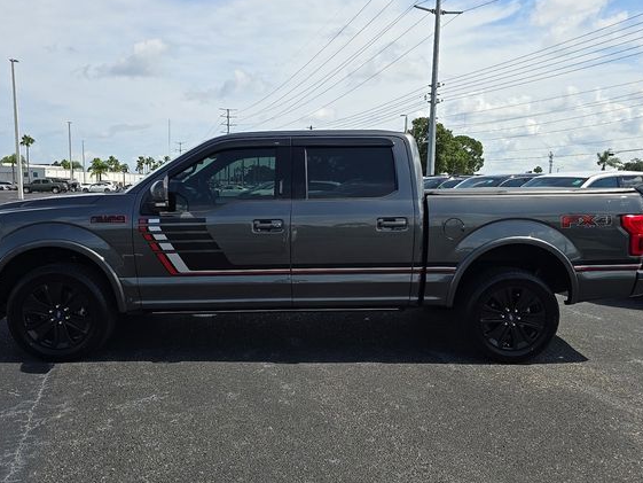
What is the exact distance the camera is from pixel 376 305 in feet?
16.1

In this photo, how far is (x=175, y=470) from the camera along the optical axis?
305cm

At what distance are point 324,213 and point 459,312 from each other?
4.87ft

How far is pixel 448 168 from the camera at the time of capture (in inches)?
3025

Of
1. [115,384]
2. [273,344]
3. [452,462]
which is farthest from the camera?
[273,344]

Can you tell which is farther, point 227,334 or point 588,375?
point 227,334

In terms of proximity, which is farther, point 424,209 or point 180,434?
point 424,209

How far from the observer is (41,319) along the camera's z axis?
4.70 m

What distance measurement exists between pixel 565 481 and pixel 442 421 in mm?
849

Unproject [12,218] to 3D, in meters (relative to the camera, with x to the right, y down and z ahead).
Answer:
(-2.60, -0.19, 4.64)

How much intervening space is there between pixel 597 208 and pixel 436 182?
64.6ft

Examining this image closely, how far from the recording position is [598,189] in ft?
16.4

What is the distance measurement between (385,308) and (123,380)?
7.46 feet

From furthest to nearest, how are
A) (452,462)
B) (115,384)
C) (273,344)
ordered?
(273,344), (115,384), (452,462)

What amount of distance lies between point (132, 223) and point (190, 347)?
1.31 m

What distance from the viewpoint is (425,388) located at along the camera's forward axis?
4256mm

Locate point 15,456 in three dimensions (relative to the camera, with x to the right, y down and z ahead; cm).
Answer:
(-177, 124, 318)

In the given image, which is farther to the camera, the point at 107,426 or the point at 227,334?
the point at 227,334

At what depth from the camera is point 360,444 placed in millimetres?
3378

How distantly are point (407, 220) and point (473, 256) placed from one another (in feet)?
2.13

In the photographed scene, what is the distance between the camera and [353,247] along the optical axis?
471 centimetres

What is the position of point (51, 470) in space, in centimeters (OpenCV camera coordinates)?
(-149, 126, 303)

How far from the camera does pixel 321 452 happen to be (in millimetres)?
3277
